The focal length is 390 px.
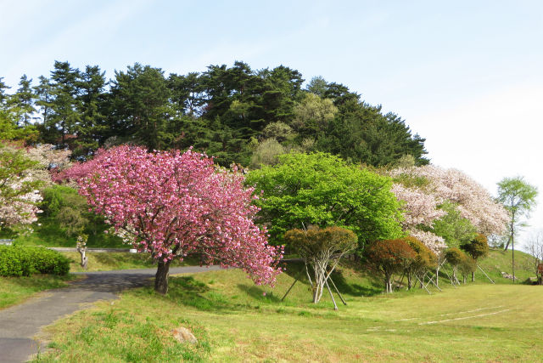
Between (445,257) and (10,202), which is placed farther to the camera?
(445,257)

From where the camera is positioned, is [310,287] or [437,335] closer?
[437,335]

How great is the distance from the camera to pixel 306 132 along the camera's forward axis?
7369 cm

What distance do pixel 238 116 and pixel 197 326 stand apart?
6817 cm

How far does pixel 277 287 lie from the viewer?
33.7 meters

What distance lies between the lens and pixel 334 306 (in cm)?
2803

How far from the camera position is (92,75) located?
79.9 metres

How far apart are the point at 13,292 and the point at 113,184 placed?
7008 millimetres

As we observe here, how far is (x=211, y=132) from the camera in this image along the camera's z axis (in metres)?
66.3

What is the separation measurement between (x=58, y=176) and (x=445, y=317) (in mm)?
57814

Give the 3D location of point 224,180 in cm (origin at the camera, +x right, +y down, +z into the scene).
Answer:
(-323, -6, 2666)

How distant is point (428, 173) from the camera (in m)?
67.9

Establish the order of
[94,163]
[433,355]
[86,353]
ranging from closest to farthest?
1. [86,353]
2. [433,355]
3. [94,163]

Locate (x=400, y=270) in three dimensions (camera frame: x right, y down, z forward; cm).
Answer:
(1351, 931, 4056)

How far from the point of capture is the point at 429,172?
69.7m

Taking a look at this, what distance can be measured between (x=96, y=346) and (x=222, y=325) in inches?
258

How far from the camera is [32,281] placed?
70.6ft

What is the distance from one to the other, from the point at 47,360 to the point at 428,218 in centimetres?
4859

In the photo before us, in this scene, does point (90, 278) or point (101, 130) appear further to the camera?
point (101, 130)

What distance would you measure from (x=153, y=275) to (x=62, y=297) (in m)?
10.4

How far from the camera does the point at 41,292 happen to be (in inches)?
773

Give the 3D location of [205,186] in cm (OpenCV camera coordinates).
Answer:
(-385, 30, 2277)

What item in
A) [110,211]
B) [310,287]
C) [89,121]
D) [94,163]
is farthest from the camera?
[89,121]
